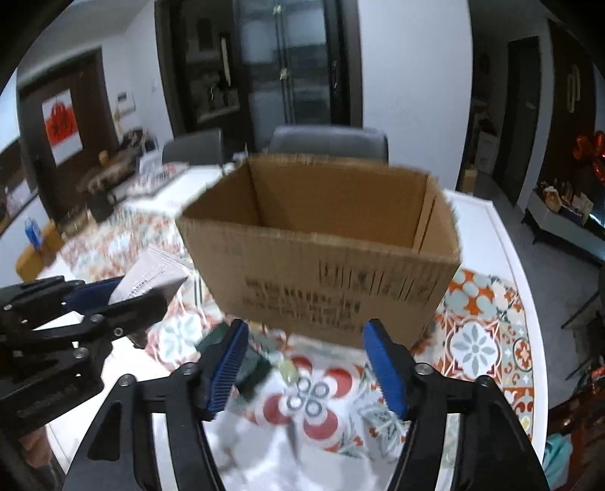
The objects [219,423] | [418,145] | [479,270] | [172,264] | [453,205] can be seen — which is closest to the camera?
[172,264]

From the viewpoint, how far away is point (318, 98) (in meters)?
1.179

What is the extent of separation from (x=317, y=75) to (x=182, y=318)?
1.443 metres

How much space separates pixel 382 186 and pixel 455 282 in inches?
7.26

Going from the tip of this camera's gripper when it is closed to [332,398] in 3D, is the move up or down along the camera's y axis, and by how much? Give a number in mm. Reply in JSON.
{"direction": "down", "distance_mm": 102}

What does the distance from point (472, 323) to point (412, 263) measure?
0.207 m

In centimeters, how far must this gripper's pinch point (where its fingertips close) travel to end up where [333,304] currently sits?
6.2

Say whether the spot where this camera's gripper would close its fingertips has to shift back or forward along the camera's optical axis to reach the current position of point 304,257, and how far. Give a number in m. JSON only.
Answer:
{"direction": "forward", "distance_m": 0.030}

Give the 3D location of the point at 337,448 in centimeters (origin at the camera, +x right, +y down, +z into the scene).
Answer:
(3.0, 17.7, 16.4)

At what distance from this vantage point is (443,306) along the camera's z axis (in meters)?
0.269

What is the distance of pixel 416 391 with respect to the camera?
0.218ft

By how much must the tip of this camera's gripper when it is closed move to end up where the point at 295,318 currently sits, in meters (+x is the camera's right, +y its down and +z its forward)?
(-0.012, 0.021, 0.097)

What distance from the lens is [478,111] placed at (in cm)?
214.5

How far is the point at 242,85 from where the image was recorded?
1236 millimetres

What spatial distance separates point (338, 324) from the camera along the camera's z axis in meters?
0.208

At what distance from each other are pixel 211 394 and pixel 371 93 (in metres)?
1.354

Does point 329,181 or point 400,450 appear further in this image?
point 329,181

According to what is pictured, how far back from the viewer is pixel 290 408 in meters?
0.199

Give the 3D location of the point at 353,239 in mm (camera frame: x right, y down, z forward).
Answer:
(65, -29, 315)

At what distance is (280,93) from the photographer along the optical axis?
122.9cm

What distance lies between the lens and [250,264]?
185mm

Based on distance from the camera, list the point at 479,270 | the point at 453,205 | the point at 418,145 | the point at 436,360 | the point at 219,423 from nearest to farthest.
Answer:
the point at 219,423 → the point at 436,360 → the point at 479,270 → the point at 453,205 → the point at 418,145

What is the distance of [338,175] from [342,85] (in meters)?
1.231

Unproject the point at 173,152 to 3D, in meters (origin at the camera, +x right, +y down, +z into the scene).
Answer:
(-0.588, -0.481, 0.833)

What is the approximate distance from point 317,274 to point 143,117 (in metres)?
2.463

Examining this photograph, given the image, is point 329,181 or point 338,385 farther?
point 329,181

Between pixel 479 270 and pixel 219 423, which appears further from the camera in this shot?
pixel 479 270
